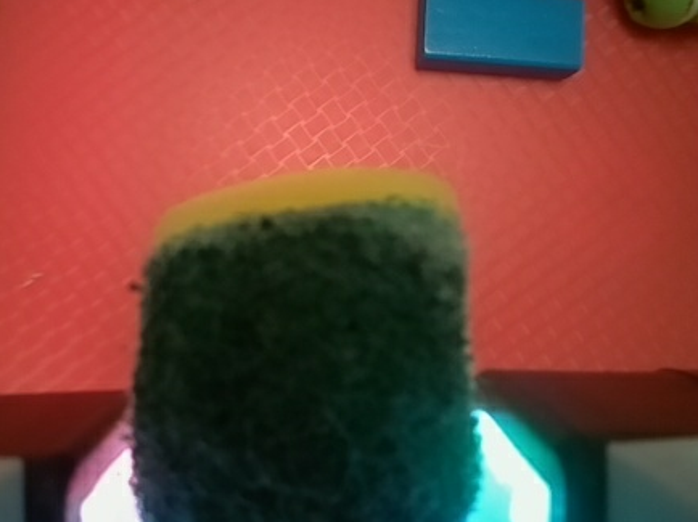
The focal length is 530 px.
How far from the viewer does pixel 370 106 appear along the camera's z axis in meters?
0.213

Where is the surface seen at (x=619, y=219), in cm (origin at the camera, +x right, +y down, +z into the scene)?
(11.1, -1.7, 22.4)

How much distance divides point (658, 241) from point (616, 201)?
0.025 m

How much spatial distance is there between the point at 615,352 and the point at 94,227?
0.728 feet

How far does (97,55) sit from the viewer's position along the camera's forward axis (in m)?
0.202

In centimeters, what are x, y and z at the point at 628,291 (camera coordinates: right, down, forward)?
(11.5, 1.3, 22.8)

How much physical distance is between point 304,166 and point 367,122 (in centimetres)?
3.1

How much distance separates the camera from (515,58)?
0.656ft

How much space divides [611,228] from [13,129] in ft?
0.823

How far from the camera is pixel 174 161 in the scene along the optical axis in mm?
208

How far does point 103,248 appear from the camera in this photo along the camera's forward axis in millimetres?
208

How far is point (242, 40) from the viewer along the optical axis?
0.207 meters

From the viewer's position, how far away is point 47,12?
0.199 meters

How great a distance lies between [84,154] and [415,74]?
13.9 centimetres

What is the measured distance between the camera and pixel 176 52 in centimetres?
20.5

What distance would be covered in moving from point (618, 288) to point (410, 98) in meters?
0.116

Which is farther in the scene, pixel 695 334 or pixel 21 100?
pixel 695 334

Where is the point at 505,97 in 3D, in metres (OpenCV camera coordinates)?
(0.064, -0.066, 0.217)

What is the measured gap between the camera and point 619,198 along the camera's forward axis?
0.224 meters
